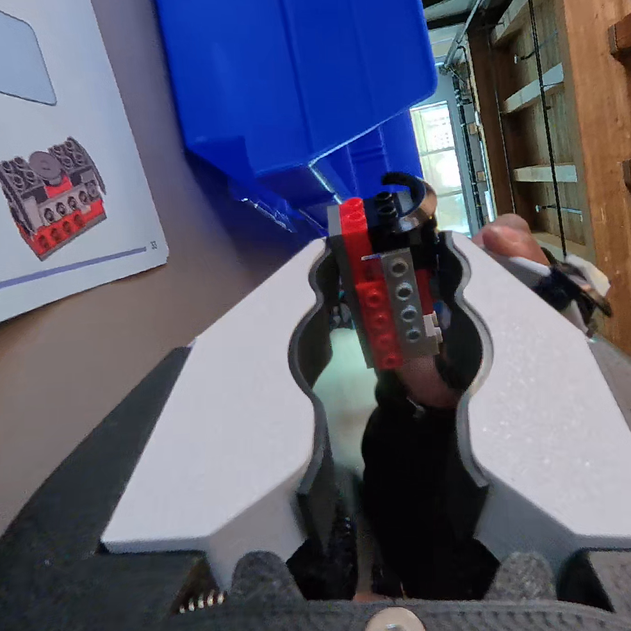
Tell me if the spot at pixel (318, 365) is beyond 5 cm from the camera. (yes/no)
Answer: Yes
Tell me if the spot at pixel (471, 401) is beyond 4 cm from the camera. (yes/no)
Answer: Yes
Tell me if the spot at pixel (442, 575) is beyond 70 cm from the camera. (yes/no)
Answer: No
